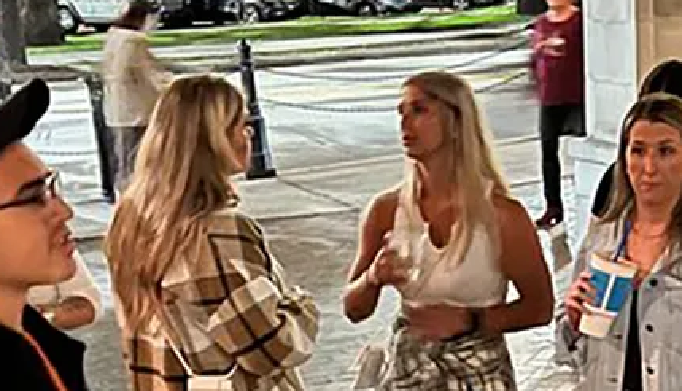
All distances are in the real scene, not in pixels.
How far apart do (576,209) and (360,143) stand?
5057 mm

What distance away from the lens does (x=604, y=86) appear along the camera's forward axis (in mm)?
6484

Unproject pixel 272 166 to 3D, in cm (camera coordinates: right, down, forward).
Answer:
(-66, -30, 1081)

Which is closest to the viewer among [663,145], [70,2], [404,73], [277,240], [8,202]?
[8,202]

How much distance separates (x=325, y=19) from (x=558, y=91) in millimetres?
23861

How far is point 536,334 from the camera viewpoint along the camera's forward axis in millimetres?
6170

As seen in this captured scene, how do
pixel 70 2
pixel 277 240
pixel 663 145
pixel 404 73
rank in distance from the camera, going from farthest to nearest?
pixel 70 2
pixel 404 73
pixel 277 240
pixel 663 145

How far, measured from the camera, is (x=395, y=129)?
41.5 feet

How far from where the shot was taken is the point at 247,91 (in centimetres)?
1037

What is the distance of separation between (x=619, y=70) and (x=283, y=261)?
9.40 feet

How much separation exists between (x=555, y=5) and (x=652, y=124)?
438cm

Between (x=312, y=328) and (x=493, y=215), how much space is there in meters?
0.62

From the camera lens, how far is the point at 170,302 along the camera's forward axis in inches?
111

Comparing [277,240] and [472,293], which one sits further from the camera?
[277,240]

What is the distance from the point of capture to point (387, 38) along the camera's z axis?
906 inches

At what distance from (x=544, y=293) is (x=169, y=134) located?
3.93 feet

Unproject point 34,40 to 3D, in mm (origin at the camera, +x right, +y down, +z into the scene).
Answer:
(-6642, -3441, 24374)

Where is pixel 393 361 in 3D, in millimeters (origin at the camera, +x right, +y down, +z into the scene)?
(163, 499, 3266)

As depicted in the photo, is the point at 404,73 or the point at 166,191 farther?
the point at 404,73

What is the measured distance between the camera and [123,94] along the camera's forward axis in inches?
319

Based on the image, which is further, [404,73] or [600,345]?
[404,73]

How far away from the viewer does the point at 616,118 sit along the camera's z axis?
645 centimetres

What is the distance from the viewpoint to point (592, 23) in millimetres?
6504
